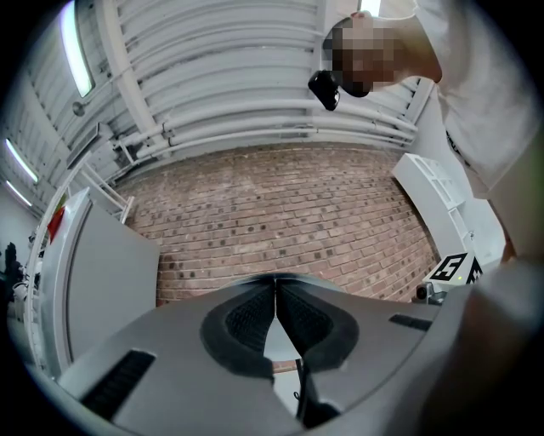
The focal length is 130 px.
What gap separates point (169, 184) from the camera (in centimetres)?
101.1

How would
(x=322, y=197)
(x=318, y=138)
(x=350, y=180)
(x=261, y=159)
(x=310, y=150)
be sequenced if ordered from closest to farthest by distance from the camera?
1. (x=322, y=197)
2. (x=350, y=180)
3. (x=261, y=159)
4. (x=310, y=150)
5. (x=318, y=138)

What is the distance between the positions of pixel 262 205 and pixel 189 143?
997 mm

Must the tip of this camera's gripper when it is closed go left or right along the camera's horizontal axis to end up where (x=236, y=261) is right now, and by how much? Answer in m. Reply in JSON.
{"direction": "left", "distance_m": 0.217}

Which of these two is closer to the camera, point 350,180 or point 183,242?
point 183,242

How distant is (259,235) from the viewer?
30.28 inches

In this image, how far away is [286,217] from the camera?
83.4 centimetres

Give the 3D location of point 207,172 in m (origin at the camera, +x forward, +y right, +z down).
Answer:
(1.072, -0.605, -0.403)

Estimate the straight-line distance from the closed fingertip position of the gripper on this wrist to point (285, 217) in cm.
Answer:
72.8

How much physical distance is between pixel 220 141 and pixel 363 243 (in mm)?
1590

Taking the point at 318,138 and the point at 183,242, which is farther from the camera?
the point at 318,138

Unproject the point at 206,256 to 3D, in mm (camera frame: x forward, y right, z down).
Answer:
(696, -397, 243)

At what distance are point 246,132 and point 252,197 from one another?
0.700m

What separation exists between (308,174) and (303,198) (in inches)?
10.77

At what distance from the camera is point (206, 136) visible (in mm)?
1040

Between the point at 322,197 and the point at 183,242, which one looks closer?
the point at 183,242

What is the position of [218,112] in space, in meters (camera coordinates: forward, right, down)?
(0.877, -0.478, -0.892)

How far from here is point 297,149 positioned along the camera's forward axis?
1.248 meters

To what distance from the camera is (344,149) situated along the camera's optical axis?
4.251 feet

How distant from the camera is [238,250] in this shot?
2.362 ft

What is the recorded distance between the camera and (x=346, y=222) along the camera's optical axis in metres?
0.811

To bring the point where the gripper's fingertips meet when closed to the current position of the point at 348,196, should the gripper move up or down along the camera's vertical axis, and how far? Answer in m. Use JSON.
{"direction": "up", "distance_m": 0.211}

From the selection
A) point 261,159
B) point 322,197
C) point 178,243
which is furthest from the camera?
point 261,159

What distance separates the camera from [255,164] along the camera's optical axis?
3.635ft

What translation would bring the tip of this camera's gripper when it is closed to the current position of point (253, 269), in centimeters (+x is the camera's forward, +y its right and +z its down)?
(55.8, -11.6, 24.0)

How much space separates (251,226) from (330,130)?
4.410 ft

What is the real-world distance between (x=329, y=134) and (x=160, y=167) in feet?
6.658
